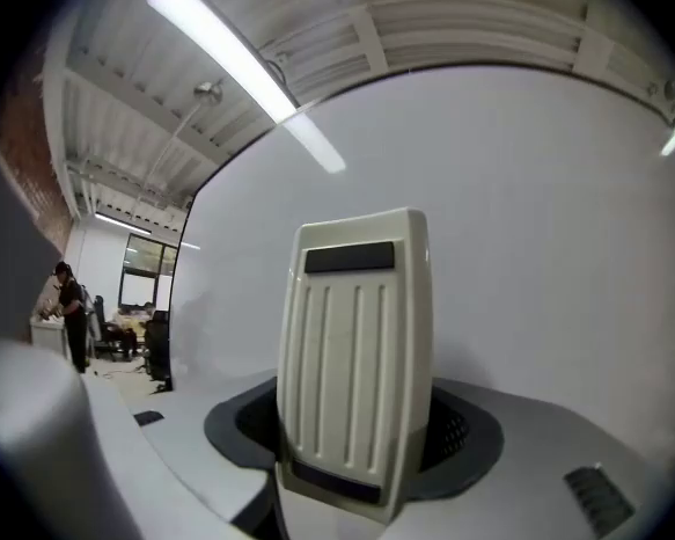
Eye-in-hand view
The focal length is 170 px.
From where the camera sits, does the spot at x=477, y=355 lie nearer than the spot at x=386, y=430? Return JSON.
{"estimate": false}
Depth of the eraser located at x=354, y=351 from the viewer? Measure in m. Return JSON.
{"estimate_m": 0.057}
I'm checking: the spot at x=412, y=279 further than 0.04 m from the camera? Return JSON.
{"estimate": true}
Is the spot at x=306, y=373 nearer to the point the photo was taken from than the spot at x=442, y=335? Return JSON.
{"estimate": true}
